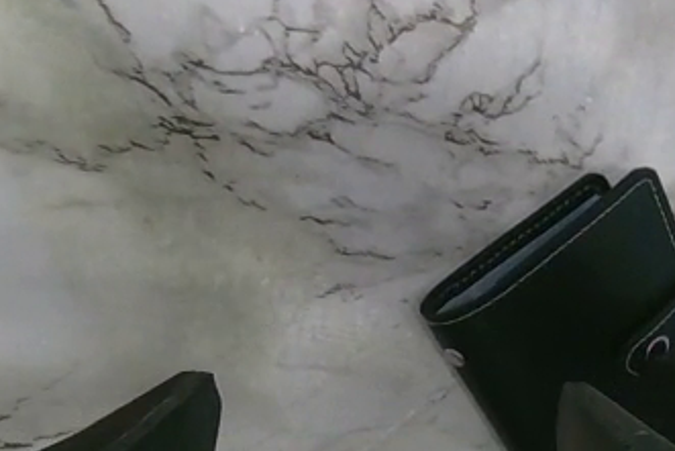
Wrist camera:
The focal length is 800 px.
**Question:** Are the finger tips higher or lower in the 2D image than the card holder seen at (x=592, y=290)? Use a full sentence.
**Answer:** In the 2D image, the finger tips appear lower than the card holder seen at (x=592, y=290).

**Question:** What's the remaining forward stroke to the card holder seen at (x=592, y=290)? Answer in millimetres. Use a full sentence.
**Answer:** In the gripper's forward direction, the gap from the tips to the card holder seen at (x=592, y=290) measures 72 mm.

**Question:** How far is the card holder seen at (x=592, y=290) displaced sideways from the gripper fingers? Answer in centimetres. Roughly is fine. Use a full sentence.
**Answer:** The off-center distance of the card holder seen at (x=592, y=290) from the gripper centerline is 6 cm right.

